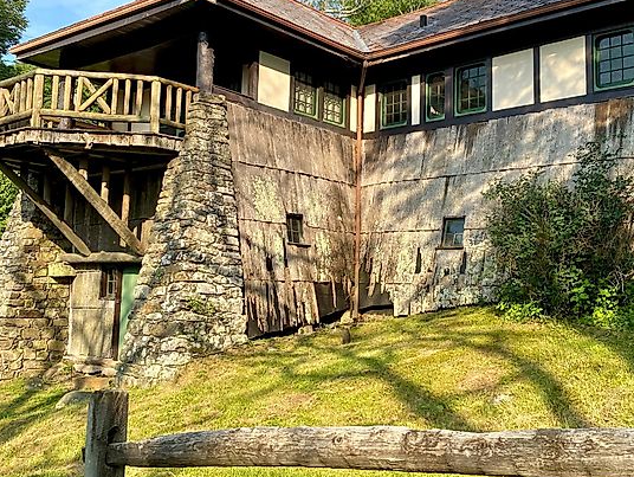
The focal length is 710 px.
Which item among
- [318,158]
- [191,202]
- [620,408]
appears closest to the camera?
[620,408]

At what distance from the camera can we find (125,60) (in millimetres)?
15474

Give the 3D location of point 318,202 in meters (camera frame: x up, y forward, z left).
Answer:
(0.73, 14.49, -0.05)

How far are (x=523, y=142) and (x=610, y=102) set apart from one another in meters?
1.76

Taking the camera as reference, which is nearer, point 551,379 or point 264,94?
point 551,379

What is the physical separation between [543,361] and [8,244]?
440 inches

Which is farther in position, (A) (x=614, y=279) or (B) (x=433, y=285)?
(B) (x=433, y=285)

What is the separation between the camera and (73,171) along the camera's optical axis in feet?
41.1

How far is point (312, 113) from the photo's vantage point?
48.8 feet

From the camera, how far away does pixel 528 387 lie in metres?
8.07

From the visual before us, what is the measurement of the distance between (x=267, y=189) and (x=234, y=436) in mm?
10366

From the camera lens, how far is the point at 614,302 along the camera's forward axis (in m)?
10.6

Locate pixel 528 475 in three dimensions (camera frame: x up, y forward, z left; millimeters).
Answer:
(-848, 2507, -758)

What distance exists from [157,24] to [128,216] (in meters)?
3.63

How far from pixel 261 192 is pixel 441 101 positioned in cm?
446

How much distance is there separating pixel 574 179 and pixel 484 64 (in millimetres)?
3303

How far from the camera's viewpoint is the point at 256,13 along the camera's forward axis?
40.9 ft

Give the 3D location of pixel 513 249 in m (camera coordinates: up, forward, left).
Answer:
(-0.18, 11.39, -3.24)

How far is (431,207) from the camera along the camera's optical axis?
14339mm

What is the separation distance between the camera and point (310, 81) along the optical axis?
48.8 ft

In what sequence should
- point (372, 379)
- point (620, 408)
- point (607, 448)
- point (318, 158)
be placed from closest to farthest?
1. point (607, 448)
2. point (620, 408)
3. point (372, 379)
4. point (318, 158)

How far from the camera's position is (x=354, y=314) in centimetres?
1480

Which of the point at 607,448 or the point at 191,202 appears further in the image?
the point at 191,202
